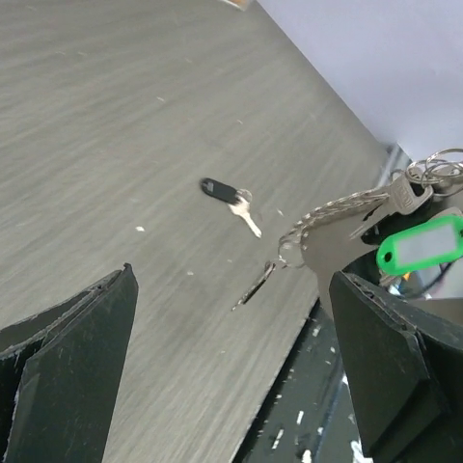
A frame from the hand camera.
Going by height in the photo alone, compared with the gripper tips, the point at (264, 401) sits lower.
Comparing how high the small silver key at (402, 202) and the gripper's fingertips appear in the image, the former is higher.
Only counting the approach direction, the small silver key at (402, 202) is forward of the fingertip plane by 0.06 metres.
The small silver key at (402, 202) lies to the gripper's right.
